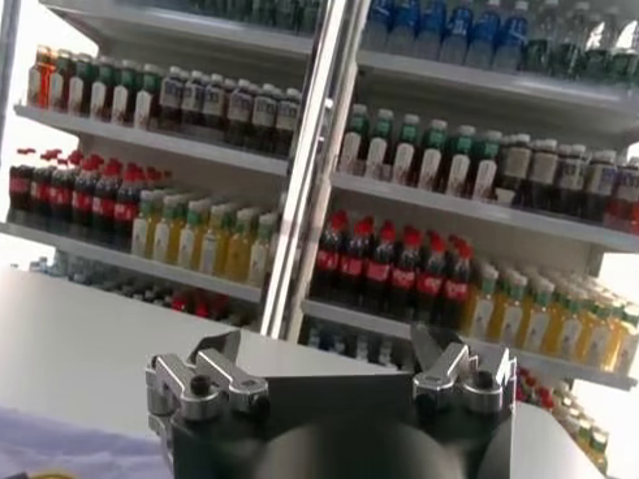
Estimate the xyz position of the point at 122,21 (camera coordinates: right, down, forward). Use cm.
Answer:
(-57.8, -64.0, 124.2)

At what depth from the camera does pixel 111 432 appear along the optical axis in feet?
1.18

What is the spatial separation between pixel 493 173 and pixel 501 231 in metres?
0.36

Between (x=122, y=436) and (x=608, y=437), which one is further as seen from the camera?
(x=608, y=437)

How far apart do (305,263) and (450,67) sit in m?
0.65

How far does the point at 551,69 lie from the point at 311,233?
2.579 ft

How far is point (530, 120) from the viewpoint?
1375mm

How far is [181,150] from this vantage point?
1227 millimetres

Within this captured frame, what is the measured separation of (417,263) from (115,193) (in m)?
0.90

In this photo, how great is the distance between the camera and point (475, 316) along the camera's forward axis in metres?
1.13

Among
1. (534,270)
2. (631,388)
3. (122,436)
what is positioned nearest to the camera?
(122,436)

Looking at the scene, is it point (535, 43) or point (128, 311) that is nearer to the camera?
point (128, 311)

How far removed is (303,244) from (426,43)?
657 mm

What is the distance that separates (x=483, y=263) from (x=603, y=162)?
1.301 ft

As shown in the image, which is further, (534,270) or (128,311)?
(534,270)

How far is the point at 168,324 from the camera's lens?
617mm

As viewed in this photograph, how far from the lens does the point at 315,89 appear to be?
103.7 cm

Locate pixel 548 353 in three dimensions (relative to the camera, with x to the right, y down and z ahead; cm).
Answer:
(60.0, 29.8, 111.3)

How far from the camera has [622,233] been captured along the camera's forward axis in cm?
107.7

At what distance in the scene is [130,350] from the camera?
520 mm

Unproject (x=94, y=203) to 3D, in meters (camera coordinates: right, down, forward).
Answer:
(-0.667, -0.106, 1.252)

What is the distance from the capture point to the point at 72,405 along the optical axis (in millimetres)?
391

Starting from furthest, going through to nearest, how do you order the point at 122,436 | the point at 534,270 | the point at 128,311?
the point at 534,270 → the point at 128,311 → the point at 122,436
